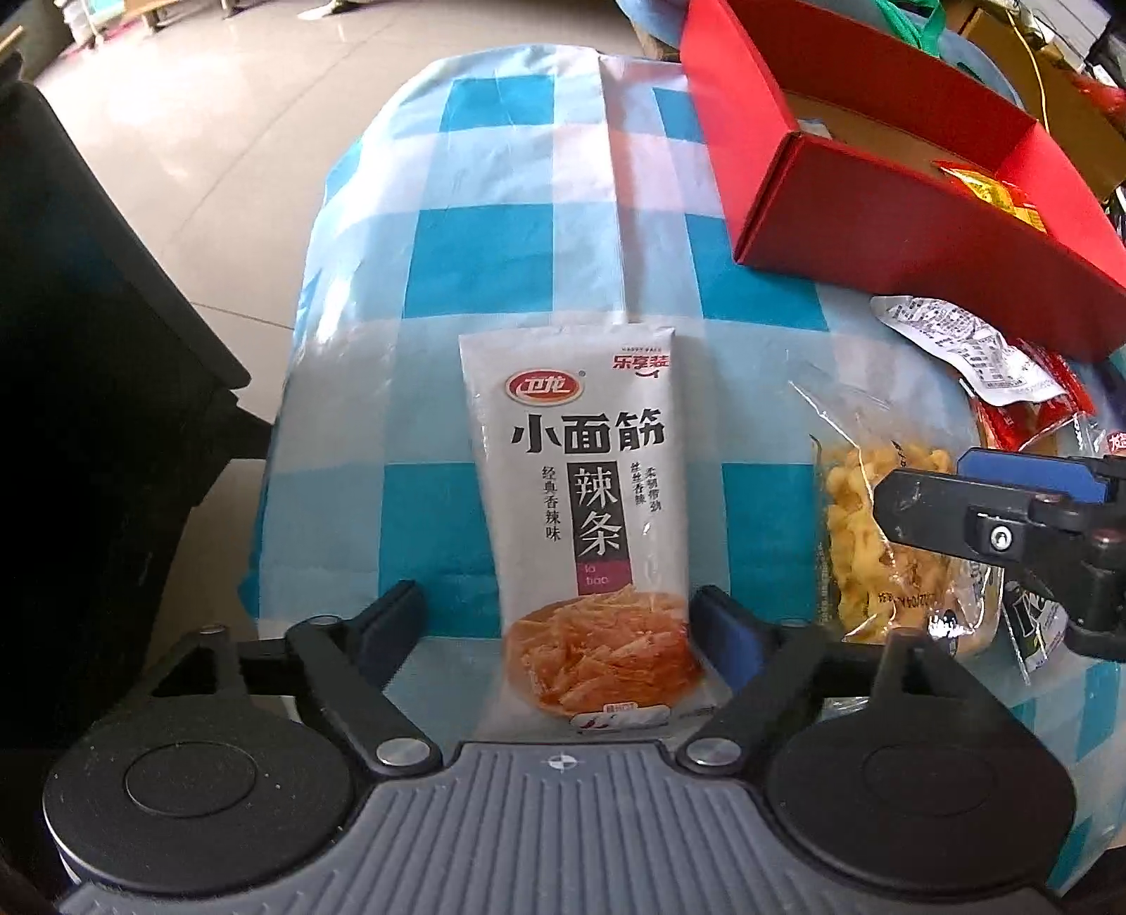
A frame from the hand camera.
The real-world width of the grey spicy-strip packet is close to 0.060 meters.
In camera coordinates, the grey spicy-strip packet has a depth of 0.159 meters.
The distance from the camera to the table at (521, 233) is 0.195 meters.
